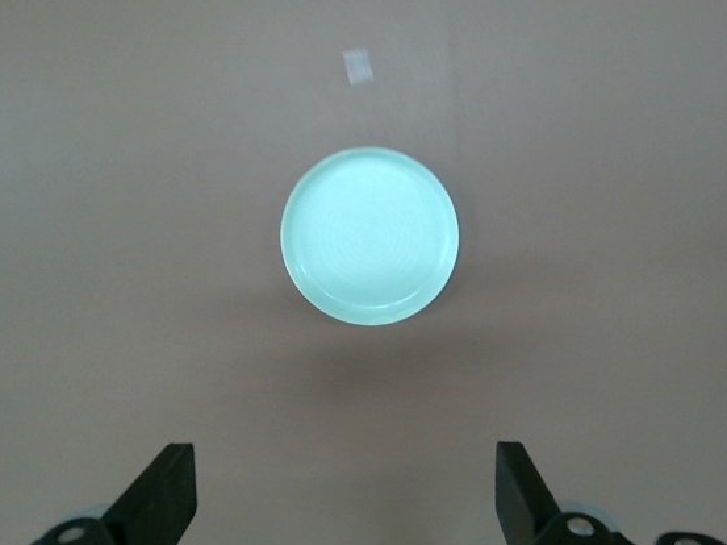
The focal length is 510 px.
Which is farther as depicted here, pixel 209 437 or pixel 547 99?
pixel 209 437

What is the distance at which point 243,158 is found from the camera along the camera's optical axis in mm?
520

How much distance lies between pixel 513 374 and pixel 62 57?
56.5 centimetres

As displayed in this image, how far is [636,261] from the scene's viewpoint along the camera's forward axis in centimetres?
52.3

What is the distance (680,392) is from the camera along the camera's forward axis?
21.57 inches

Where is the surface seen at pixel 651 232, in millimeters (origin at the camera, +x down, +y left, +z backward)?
(-42, -300, -517)

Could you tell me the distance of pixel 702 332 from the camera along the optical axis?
0.534 meters

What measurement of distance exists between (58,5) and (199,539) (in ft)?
1.943

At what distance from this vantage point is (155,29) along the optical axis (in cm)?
49.4

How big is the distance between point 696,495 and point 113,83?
2.526 ft

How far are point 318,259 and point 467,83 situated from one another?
0.757 feet

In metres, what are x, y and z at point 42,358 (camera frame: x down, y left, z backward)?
(0.095, 0.354, -0.572)

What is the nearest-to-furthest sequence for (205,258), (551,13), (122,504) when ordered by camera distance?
(122,504)
(551,13)
(205,258)

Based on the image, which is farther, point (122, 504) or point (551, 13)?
point (551, 13)

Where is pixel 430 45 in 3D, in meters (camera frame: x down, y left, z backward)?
(-0.220, -0.065, -0.486)

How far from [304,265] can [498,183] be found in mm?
217

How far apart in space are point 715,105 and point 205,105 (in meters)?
0.506

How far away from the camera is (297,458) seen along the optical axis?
58.0 centimetres

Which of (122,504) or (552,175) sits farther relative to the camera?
(552,175)

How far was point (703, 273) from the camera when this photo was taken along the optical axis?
1.709ft

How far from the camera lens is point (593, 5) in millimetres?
470

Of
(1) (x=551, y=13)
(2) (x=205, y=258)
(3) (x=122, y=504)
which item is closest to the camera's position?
(3) (x=122, y=504)

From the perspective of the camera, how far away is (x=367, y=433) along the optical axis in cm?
57.1
